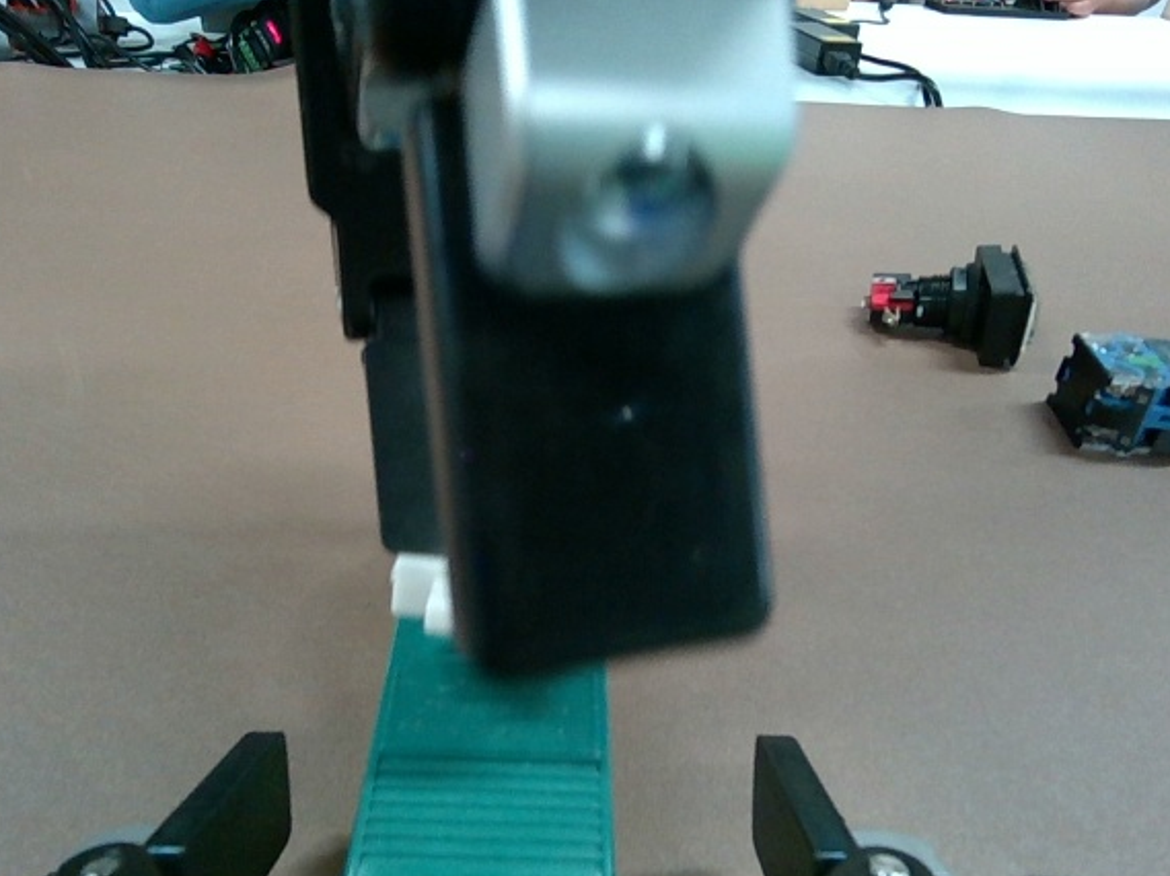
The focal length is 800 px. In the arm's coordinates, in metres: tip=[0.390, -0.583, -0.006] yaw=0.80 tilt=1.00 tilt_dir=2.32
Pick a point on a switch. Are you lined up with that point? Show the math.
Switch: pixel (486, 819)
Going straight down, the gripper lands at: (521, 781)
Gap right in the picture ≈ -0.005 m
Gap up in the picture ≈ -0.022 m
Picture right, in the arm's axes = (cos(yaw), sin(yaw)) = (cos(0.80), sin(0.80)) = (0.697, 0.717)
Picture up, in the arm's axes = (-sin(yaw), cos(yaw)) = (-0.717, 0.697)
Move = gap right * picture right + gap up * picture up = -0.005 * (0.697, 0.717) + (-0.022) * (-0.717, 0.697) = (0.012, -0.019) m
Goal = tip + move = (0.390, -0.583) + (0.012, -0.019) = (0.402, -0.602) m
Length of the move = sqrt(0.012^2 + (-0.019)^2) = 0.022 m
Lined up (within 0.02 m)? 0.022 >= 0.02, so no
